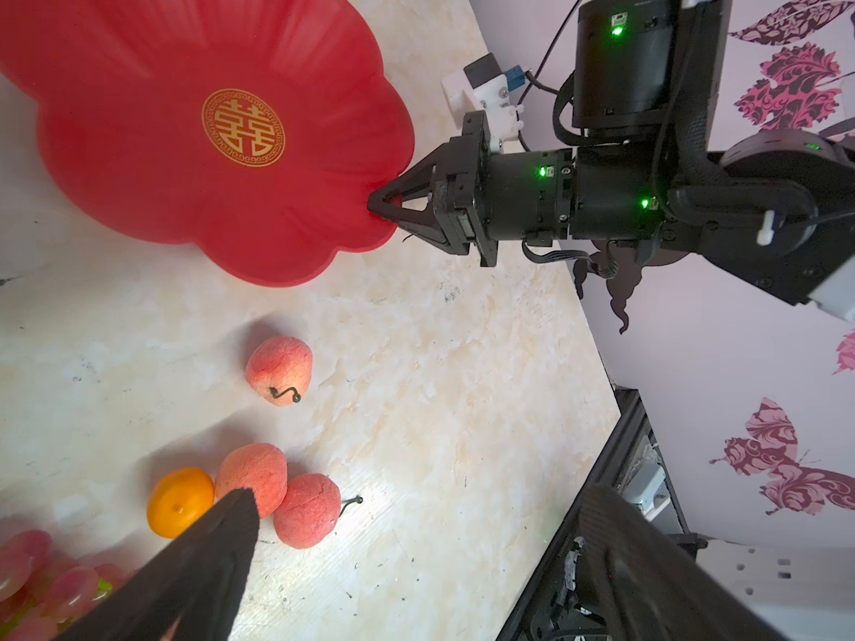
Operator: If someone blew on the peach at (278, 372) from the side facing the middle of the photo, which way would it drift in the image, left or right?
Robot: Left
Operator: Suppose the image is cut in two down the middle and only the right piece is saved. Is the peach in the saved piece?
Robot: No
